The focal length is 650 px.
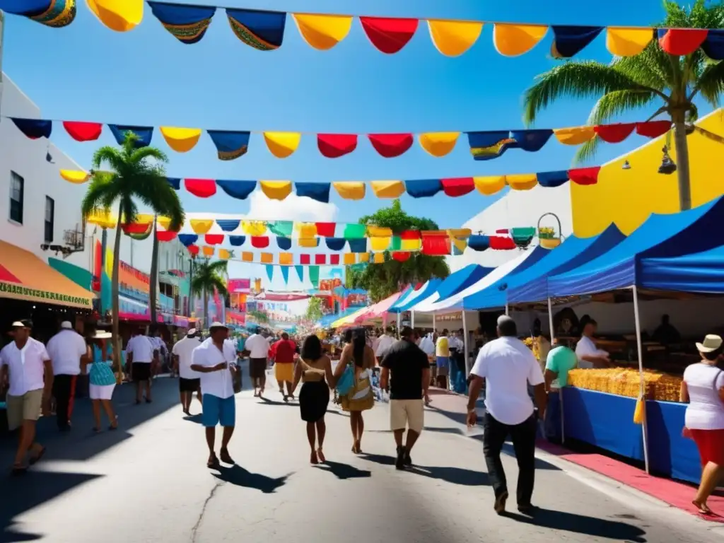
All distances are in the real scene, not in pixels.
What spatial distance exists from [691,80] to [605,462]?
10885mm

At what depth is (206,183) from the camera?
16.4 metres

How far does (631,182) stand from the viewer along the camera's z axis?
70.5 feet

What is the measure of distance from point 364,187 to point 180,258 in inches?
1657

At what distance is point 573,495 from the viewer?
6539 mm

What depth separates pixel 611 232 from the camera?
12117 millimetres

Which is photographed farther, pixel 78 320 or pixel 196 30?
pixel 78 320

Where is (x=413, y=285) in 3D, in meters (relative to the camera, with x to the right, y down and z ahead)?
(2.75, 0.78, 34.97)

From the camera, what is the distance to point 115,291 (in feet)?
80.7

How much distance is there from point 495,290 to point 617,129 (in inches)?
163

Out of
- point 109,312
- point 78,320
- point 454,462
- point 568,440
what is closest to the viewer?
point 454,462

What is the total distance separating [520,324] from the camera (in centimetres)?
2042

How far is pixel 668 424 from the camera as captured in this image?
729 centimetres

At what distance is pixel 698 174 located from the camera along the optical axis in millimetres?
18000

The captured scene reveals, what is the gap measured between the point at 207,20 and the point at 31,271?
10.9 meters

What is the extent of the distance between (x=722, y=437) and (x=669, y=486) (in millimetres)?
1517

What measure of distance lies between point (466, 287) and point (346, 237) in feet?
20.9

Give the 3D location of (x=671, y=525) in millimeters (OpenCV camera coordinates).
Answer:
(2593, 2130, 5461)

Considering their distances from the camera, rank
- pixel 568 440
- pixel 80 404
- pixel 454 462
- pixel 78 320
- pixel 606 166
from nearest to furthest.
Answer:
1. pixel 454 462
2. pixel 568 440
3. pixel 78 320
4. pixel 80 404
5. pixel 606 166

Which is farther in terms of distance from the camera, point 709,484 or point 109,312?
point 109,312

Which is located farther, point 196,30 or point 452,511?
point 196,30

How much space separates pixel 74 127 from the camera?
12242mm

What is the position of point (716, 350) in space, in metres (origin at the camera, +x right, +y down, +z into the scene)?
(3.22, 0.72, 5.93)
